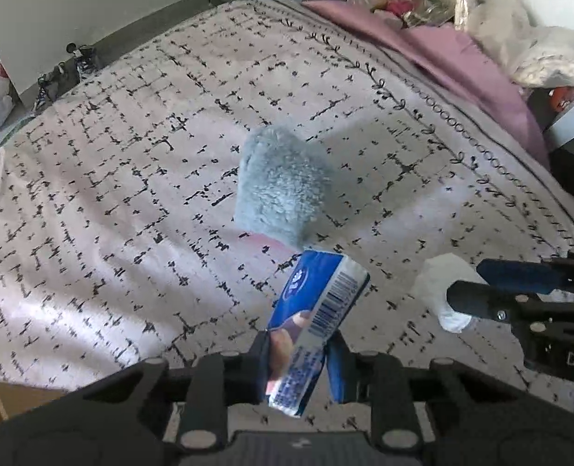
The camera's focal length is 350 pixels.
Next: the glossy blue tissue pack at pixel [317, 313] or the patterned bed at pixel [119, 206], which is closer to the camera? Answer: the glossy blue tissue pack
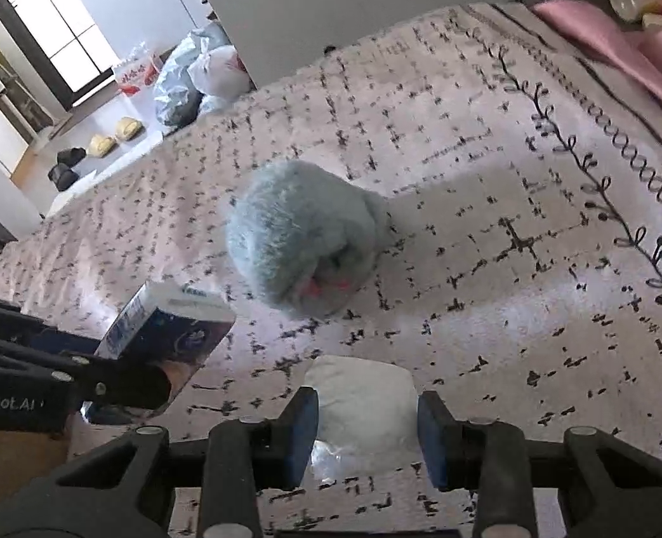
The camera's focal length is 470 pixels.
Next: the spot at pixel [282, 157] or the fuzzy grey-blue plush at pixel [301, 242], which is closer to the camera? Answer: the fuzzy grey-blue plush at pixel [301, 242]
